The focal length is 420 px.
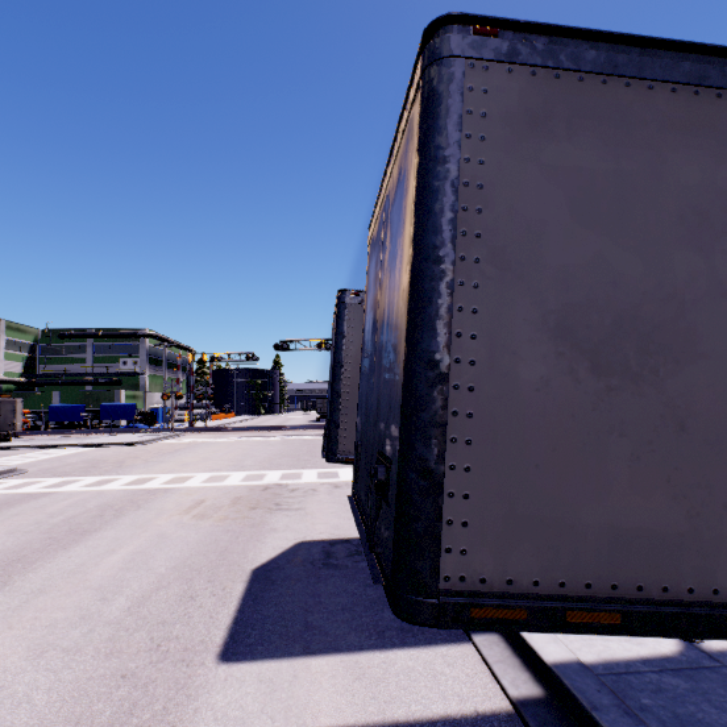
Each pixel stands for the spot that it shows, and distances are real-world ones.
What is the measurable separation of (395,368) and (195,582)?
6013mm

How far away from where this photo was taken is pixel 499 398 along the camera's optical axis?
1.95 m

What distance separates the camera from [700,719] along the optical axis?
129 inches

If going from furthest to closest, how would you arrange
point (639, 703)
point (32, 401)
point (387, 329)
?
1. point (32, 401)
2. point (639, 703)
3. point (387, 329)

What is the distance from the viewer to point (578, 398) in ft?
6.52

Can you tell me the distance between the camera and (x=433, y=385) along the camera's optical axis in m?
1.92

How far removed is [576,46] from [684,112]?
0.63m

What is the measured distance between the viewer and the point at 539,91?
83.3 inches

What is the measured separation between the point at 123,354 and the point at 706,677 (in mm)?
72720

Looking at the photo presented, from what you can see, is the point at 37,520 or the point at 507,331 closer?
the point at 507,331

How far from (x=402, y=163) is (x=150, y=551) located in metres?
8.30

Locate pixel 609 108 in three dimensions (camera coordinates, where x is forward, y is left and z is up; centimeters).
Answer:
(215, -120, 125)

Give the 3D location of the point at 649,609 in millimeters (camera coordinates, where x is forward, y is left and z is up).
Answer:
(1902, -1265, -1089)

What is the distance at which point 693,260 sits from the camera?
83.2 inches

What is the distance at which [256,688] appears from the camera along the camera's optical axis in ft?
13.1

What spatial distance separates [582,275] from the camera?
6.72ft

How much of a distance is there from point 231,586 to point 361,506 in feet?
13.6

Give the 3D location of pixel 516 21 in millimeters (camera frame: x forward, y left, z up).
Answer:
(2126, -748, 1671)

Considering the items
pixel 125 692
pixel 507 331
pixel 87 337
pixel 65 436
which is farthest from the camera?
pixel 87 337

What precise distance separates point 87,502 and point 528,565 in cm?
1383

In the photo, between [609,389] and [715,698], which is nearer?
[609,389]

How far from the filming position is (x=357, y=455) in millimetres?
3765

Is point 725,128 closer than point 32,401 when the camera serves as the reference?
Yes
